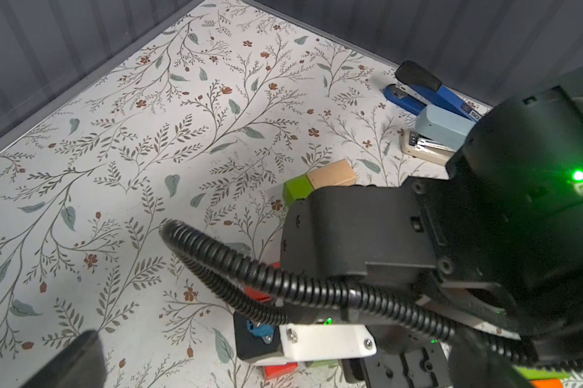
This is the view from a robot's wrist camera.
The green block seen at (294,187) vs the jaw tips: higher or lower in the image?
Higher.
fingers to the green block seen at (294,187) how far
13.0 inches.
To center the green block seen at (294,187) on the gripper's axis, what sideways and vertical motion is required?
Right: 0.9 inches, then down: 5.7 inches.
